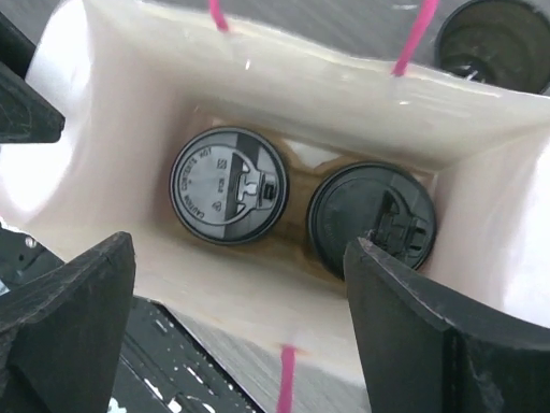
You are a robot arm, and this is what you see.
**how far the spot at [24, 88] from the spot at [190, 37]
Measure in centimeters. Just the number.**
8.7

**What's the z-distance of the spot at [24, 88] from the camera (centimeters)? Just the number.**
17.0

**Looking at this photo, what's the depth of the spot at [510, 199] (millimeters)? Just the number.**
203

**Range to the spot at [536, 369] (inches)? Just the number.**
2.2

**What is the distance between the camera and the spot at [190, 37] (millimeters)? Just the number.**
226

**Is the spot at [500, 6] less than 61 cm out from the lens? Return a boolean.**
True

